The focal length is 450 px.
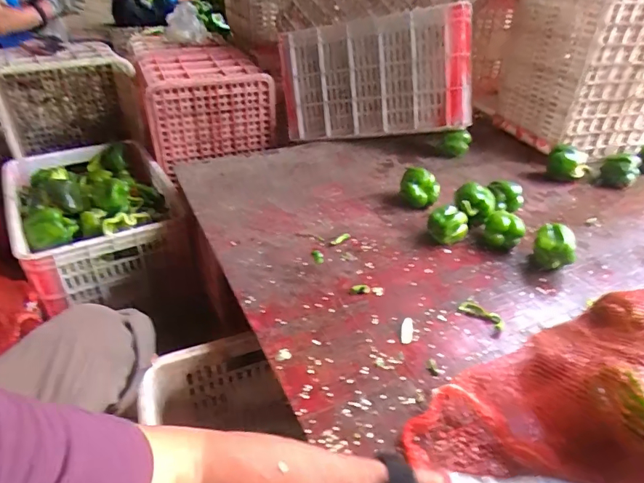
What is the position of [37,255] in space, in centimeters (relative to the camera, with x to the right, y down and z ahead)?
(-59.5, 3.0, 93.7)

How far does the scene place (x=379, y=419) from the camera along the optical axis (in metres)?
0.56

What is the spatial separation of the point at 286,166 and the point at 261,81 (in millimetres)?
399

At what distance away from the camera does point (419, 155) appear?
1186mm

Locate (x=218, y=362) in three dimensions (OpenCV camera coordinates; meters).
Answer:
(-0.172, 0.201, 0.745)

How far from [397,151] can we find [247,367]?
2.312 feet

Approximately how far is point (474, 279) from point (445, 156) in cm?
51.8

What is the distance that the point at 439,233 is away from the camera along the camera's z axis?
0.84 meters

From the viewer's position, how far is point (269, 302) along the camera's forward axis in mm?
728

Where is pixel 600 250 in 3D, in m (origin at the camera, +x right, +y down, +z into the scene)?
(0.527, 0.017, 0.847)

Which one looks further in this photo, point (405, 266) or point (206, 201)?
point (206, 201)

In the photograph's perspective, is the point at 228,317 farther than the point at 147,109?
No

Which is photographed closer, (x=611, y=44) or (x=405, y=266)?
(x=405, y=266)

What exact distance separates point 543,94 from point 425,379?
111.2 centimetres

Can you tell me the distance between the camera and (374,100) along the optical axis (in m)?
1.20

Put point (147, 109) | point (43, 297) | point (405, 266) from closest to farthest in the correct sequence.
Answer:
point (405, 266), point (43, 297), point (147, 109)

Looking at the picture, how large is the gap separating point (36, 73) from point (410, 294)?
1494mm

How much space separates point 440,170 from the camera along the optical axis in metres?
1.23

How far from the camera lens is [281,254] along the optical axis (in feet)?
2.73

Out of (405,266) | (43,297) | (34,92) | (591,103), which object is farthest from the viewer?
(34,92)

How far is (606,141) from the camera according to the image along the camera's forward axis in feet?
3.86

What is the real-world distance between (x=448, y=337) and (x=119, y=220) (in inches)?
30.87

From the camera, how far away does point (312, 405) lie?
1.873 ft
